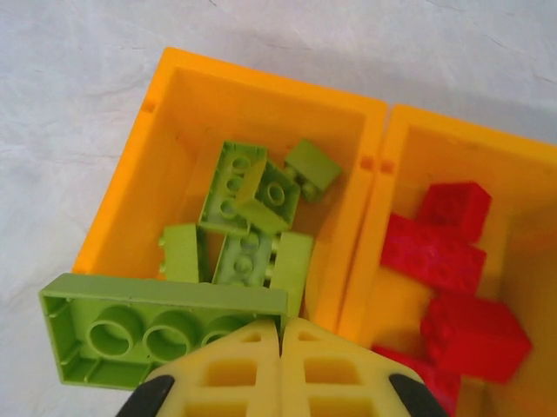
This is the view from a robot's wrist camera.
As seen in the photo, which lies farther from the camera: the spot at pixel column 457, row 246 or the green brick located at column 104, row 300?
the spot at pixel column 457, row 246
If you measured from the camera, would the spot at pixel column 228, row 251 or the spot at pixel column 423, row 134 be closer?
the spot at pixel column 423, row 134
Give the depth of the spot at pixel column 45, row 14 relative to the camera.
10.9 inches
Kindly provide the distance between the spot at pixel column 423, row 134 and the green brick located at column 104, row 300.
6.1 inches
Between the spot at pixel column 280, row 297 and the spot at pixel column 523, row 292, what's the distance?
7.2 inches
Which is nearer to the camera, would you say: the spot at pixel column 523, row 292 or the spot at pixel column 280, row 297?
the spot at pixel column 280, row 297
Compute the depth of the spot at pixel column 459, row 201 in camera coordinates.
8.0 inches
